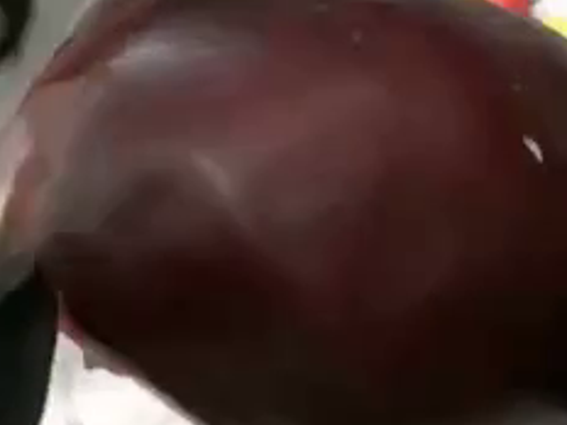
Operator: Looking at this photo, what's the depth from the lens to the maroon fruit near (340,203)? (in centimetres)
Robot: 7.8 cm
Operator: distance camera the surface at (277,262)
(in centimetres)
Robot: 7.9 cm
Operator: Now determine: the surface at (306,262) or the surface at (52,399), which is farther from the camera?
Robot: The surface at (52,399)
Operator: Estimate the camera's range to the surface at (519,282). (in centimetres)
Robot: 8.0 cm
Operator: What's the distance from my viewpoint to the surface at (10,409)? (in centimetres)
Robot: 8.9 cm
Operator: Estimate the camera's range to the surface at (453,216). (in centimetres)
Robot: 7.8 cm
